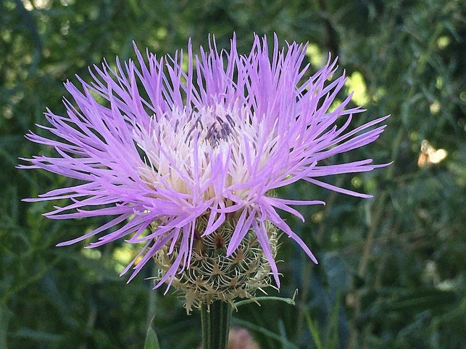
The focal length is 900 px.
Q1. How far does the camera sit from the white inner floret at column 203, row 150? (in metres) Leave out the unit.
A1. 0.205

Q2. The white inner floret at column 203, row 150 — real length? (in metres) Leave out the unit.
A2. 0.030

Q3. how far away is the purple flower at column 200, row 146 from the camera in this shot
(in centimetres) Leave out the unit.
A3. 21.0

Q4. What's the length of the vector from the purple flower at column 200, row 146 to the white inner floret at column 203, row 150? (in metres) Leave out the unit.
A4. 0.005

